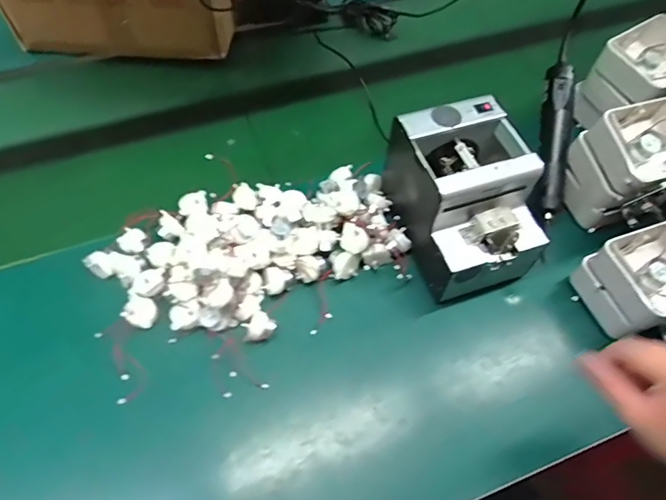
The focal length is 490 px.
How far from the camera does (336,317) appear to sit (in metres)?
0.580

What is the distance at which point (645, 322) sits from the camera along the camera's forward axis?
517mm

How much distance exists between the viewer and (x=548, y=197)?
0.614 meters

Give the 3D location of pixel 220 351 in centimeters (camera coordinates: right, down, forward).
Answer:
(-12.3, 11.1, 53.9)

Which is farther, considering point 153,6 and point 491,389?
point 153,6

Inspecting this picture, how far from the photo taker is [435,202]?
51.6 centimetres

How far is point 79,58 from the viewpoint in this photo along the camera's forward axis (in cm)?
82.1

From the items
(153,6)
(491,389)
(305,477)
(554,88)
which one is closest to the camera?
(305,477)

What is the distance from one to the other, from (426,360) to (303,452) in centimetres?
16.9

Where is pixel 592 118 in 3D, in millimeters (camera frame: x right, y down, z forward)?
(372, -189, 705)

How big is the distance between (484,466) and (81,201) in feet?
2.275

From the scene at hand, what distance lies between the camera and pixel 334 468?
0.497 meters

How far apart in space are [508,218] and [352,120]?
33.0cm

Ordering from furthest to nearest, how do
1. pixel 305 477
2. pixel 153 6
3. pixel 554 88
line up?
pixel 153 6 > pixel 554 88 > pixel 305 477

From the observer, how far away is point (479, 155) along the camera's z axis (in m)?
0.592

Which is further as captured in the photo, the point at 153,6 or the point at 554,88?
the point at 153,6

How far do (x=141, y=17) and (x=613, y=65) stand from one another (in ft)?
2.226

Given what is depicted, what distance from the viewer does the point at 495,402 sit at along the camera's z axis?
544 millimetres

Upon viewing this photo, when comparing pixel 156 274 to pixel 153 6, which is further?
pixel 153 6

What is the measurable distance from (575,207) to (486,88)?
0.362m

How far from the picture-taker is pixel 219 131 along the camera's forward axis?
762mm

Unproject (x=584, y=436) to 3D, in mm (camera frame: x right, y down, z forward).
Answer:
(269, 199, 526)

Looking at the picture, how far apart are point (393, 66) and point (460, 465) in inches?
30.25
